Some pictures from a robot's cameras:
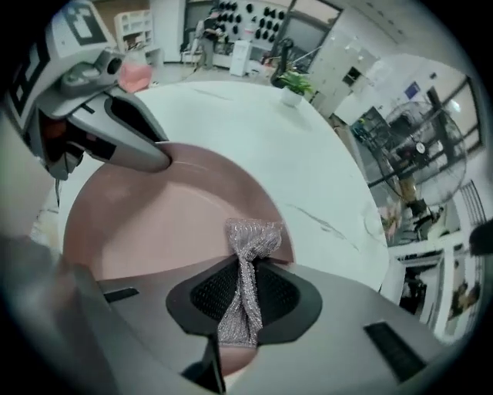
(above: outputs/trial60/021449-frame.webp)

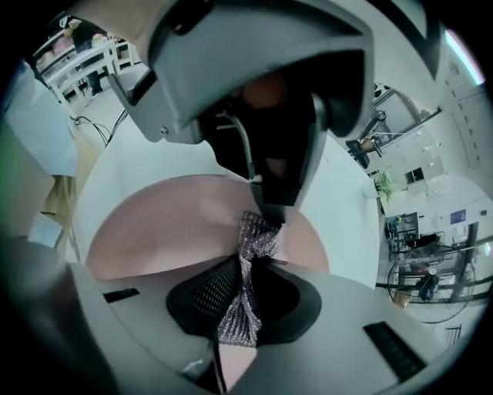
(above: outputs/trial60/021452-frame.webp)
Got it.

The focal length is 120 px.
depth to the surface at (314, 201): 17 centimetres
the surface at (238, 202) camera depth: 11 centimetres
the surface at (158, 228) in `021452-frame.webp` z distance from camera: 9 centimetres
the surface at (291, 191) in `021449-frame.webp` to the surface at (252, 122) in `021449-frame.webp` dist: 15 centimetres
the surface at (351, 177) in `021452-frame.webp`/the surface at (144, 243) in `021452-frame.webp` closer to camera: The surface at (144, 243) in `021452-frame.webp`
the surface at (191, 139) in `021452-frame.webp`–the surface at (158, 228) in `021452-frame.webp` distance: 8 centimetres
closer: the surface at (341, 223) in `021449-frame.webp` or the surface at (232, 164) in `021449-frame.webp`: The surface at (232, 164) in `021449-frame.webp`
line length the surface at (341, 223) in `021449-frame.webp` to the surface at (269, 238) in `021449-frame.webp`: 16 centimetres
